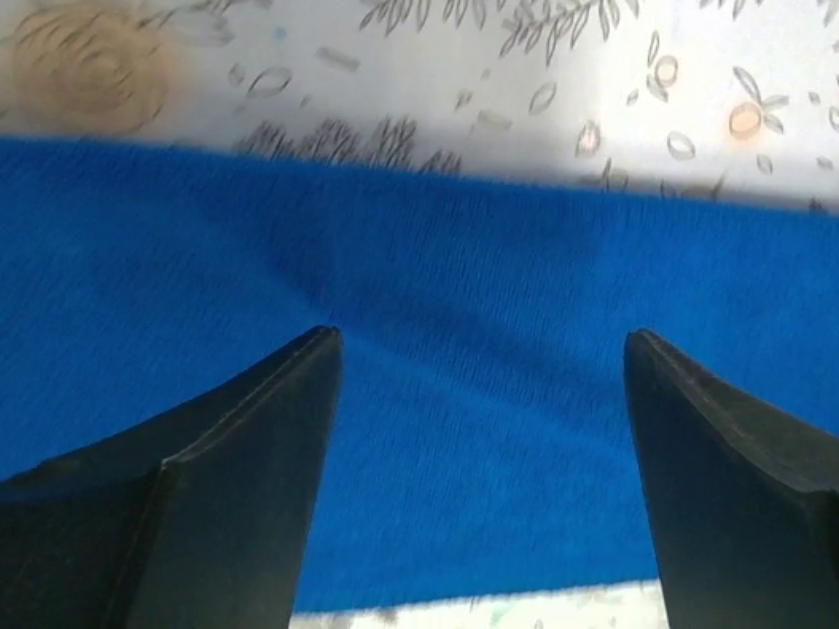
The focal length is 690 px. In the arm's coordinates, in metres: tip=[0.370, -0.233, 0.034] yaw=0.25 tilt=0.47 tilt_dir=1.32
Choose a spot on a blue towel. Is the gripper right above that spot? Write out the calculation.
Blue towel: at (61, 279)
Going straight down, the gripper lands at: (460, 289)
Gap right in the image ≈ -0.087 m
Gap up in the image ≈ 0.013 m
Image right, in the arm's axes = (cos(yaw), sin(yaw)) = (cos(0.25), sin(0.25)) = (0.969, 0.247)
Image up, in the arm's axes = (-sin(yaw), cos(yaw)) = (-0.247, 0.969)
Move = gap right · image right + gap up · image up = -0.087 · (0.969, 0.247) + 0.013 · (-0.247, 0.969) = (-0.088, -0.009) m
Target = tip + move = (0.370, -0.233) + (-0.088, -0.009) = (0.282, -0.242) m
Distance to move = √((-0.088)² + (-0.009)²) = 0.088 m
Lined up (within 0.02 m)? 0.088 ≥ 0.02, so no
